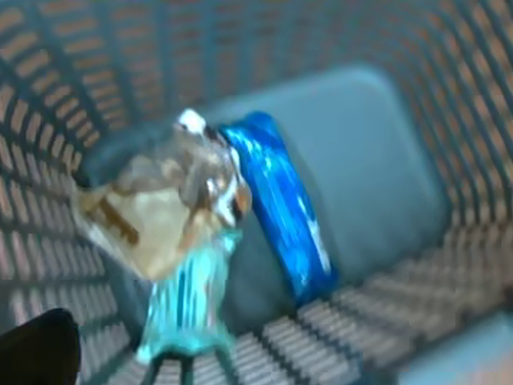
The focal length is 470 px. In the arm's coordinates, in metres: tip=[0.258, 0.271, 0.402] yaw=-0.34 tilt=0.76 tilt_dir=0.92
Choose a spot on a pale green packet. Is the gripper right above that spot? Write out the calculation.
Pale green packet: at (183, 328)
Spot straight below the gripper: (206, 303)
Offset right in the image ≈ -0.018 m
Offset up in the image ≈ -0.020 m
Image right, in the arm's axes = (cos(yaw), sin(yaw)) = (cos(-0.34), sin(-0.34)) = (0.943, -0.333)
Image up, in the arm's axes = (-sin(yaw), cos(yaw)) = (0.333, 0.943)
Move = offset right · image right + offset up · image up = -0.018 · (0.943, -0.333) + (-0.020) · (0.333, 0.943) = (-0.024, -0.013) m
Goal = tip + move = (0.258, 0.271) + (-0.024, -0.013) = (0.234, 0.258) m
Length of the move = √((-0.024)² + (-0.013)²) = 0.027 m
Lined up (within 0.02 m)? 0.027 ≥ 0.02, so no
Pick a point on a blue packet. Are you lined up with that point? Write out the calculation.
Blue packet: at (283, 208)
Spot straight below the gripper: (206, 303)
Offset right in the image ≈ 0.068 m
Offset up in the image ≈ 0.092 m
Image right, in the arm's axes = (cos(yaw), sin(yaw)) = (cos(-0.34), sin(-0.34)) = (0.943, -0.333)
Image up, in the arm's axes = (-sin(yaw), cos(yaw)) = (0.333, 0.943)
Move = offset right · image right + offset up · image up = 0.068 · (0.943, -0.333) + 0.092 · (0.333, 0.943) = (0.095, 0.064) m
Goal = tip + move = (0.258, 0.271) + (0.095, 0.064) = (0.353, 0.335) m
Length of the move = √(0.095² + 0.064²) = 0.115 m
Lined up (within 0.02 m)? 0.115 ≥ 0.02, so no
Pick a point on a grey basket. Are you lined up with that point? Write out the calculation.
Grey basket: at (414, 31)
Spot straight below the gripper: (206, 303)
Offset right in the image ≈ 0.183 m
Offset up in the image ≈ 0.271 m
Image right, in the arm's axes = (cos(yaw), sin(yaw)) = (cos(-0.34), sin(-0.34)) = (0.943, -0.333)
Image up, in the arm's axes = (-sin(yaw), cos(yaw)) = (0.333, 0.943)
Move = offset right · image right + offset up · image up = 0.183 · (0.943, -0.333) + 0.271 · (0.333, 0.943) = (0.263, 0.195) m
Goal = tip + move = (0.258, 0.271) + (0.263, 0.195) = (0.521, 0.466) m
Length of the move = √(0.263² + 0.195²) = 0.327 m
Lined up (within 0.02 m)? 0.327 ≥ 0.02, so no
